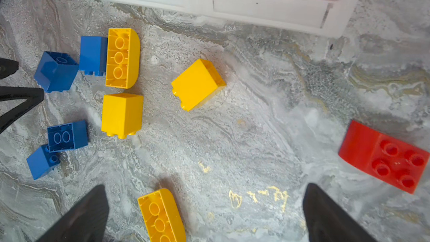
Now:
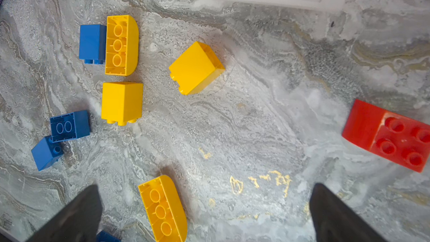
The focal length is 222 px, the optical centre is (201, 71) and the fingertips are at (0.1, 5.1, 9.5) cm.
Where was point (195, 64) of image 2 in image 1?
[198, 81]
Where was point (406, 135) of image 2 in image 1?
[400, 158]
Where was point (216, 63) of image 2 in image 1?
[218, 80]
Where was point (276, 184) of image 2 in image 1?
[274, 200]
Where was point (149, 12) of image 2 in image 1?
[151, 25]
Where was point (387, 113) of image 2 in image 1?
[381, 135]
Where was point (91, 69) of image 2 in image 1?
[90, 79]
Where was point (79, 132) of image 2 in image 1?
[77, 142]
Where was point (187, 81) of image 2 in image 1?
[189, 97]
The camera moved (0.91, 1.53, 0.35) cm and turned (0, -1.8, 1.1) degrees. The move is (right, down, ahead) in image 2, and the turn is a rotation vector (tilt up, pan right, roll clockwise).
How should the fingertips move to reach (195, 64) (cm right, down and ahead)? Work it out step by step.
Match in image 1: (198, 81)
Lens distortion: small, but non-square pixels can throw off triangulation
Depth by eye ≈ 20.9 cm
Right of the camera = (x − centre x) × depth ÷ focal length = (195 − 201) × 20.9 ÷ 222 = -0.6 cm
Down from the camera = (y − centre y) × depth ÷ focal length = (64 − 71) × 20.9 ÷ 222 = -0.7 cm
From the fingertips = (right, down, depth) − fingertips = (-0.6, -0.7, 20.9) − (0.1, 5.1, 9.5) = (-0.7, -5.8, 11.4) cm
Would closing now pinch that exact spot? no
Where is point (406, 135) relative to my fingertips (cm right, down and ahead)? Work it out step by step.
Match in image 1: (400, 158)
Lens distortion: small, but non-square pixels can throw off triangulation
Depth by eye ≈ 15.9 cm
Right of the camera ≈ 14.7 cm
Down from the camera ≈ 4.3 cm
From the fingertips = (right, down, depth) − fingertips = (14.7, 4.3, 15.9) − (0.1, 5.1, 9.5) = (14.6, -0.8, 6.4) cm
Would closing now pinch that exact spot? no
